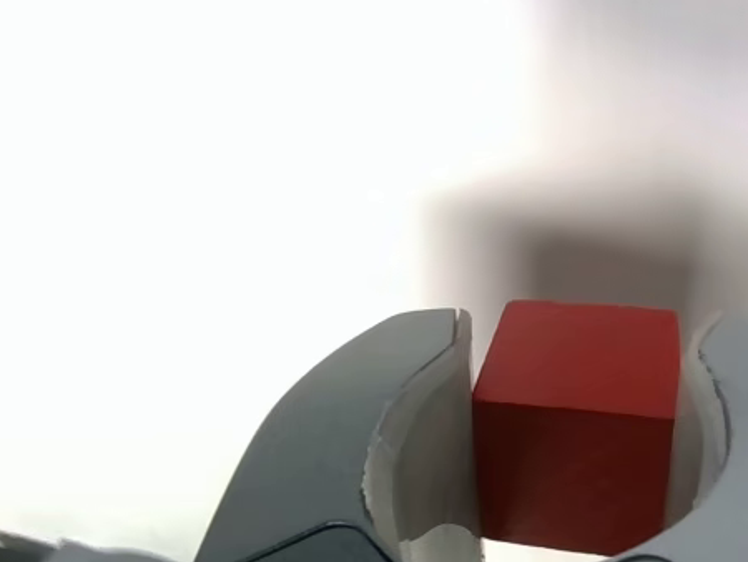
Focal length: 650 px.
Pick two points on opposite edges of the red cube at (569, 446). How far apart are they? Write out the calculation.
Physical size ~ 5.3 cm
Edge pixels: (559, 548), (584, 305)
Size in the image = sqrt((584 - 559)**2 + (548 - 305)**2) = 244 px
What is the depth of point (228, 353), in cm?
24.4
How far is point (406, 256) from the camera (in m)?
0.205
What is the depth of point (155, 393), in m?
0.265
